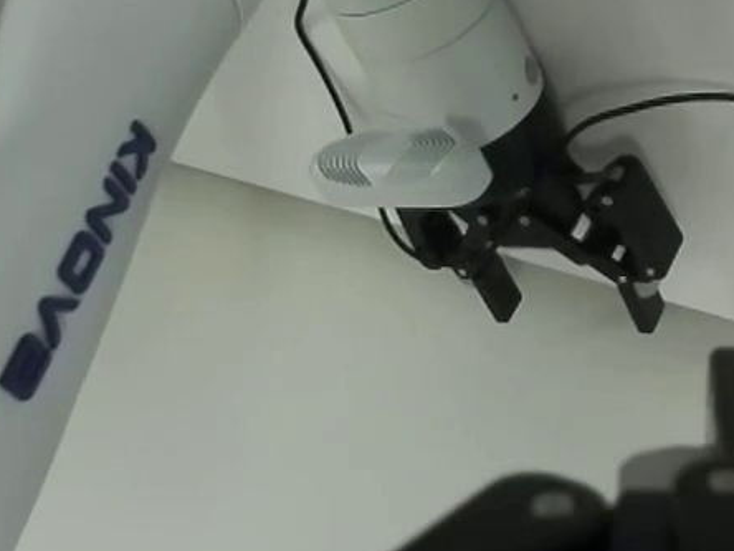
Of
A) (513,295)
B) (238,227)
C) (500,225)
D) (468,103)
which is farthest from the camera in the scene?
(238,227)

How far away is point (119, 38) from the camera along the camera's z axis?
0.381m

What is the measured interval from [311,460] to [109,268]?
0.964 ft

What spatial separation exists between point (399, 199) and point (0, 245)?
0.204 m

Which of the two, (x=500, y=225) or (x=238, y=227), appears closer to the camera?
(x=500, y=225)

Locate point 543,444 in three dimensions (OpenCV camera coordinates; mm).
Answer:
(92, 88, 624)

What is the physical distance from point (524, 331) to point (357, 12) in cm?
23.0

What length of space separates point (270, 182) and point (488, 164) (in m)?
0.243

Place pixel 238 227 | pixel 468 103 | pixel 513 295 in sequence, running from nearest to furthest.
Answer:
pixel 468 103, pixel 513 295, pixel 238 227

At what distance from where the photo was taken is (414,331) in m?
0.679

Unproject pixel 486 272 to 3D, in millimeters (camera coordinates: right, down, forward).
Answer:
(64, -2, 638)

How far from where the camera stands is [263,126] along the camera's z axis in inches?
28.26

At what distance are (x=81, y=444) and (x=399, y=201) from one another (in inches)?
10.27

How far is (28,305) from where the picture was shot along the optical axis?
13.65 inches

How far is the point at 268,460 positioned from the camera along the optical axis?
64.8 centimetres

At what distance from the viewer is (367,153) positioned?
1.706 ft

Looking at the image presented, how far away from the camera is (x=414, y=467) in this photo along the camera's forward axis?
2.067 ft

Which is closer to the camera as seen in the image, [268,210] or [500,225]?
[500,225]

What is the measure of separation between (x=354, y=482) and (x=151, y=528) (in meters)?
0.104

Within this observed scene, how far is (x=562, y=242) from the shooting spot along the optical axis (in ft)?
1.875

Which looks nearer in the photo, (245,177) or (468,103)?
(468,103)

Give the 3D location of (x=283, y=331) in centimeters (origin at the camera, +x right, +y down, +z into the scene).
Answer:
(-4.5, 3.2, 69.4)

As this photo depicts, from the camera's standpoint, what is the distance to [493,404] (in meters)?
0.643
